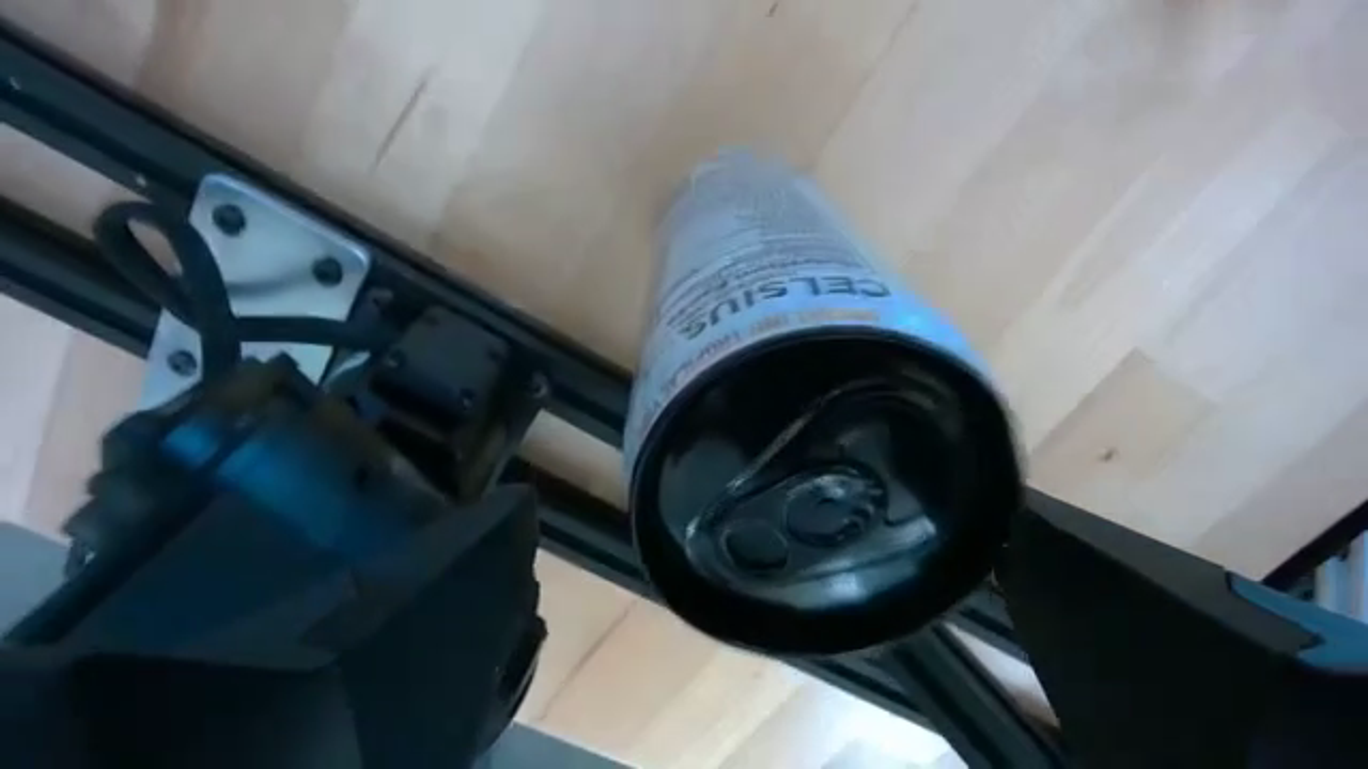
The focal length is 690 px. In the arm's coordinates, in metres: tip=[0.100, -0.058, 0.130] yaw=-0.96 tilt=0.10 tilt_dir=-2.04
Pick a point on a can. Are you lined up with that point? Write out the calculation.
Can: pixel (819, 447)
Where the gripper would land: (754, 512)
Offset right in the picture ≈ 0.007 m
Offset up in the picture ≈ 0.016 m
Picture right, in the arm's axes = (cos(yaw), sin(yaw)) = (cos(-0.96), sin(-0.96)) = (0.574, -0.819)
Picture up, in the arm's axes = (-sin(yaw), cos(yaw)) = (0.819, 0.574)
Move = offset right * picture right + offset up * picture up = 0.007 * (0.574, -0.819) + 0.016 * (0.819, 0.574) = (0.017, 0.003) m
Target = tip + move = (0.100, -0.058) + (0.017, 0.003) = (0.117, -0.055) m
Distance to move = sqrt(0.017^2 + 0.003^2) = 0.017 m
Lined up (within 0.02 m)? 0.017 < 0.02, so yes
